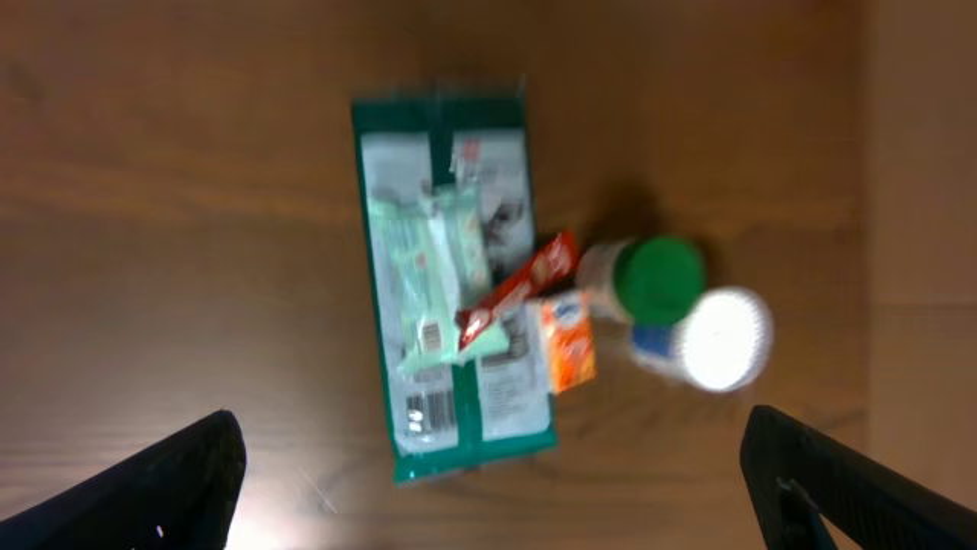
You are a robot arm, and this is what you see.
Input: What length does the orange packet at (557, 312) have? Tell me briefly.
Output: Roughly 75 mm at its longest.
